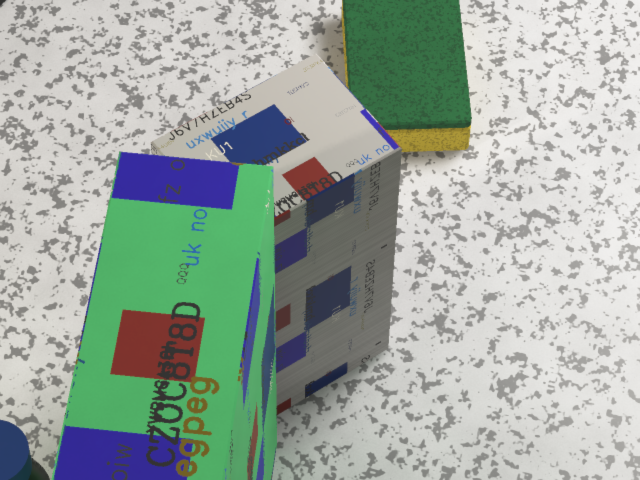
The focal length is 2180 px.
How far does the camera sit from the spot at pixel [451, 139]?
1.115 m.
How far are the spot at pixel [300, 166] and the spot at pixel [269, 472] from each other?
Around 0.158 m.
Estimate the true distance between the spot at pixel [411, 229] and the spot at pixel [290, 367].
~0.126 m
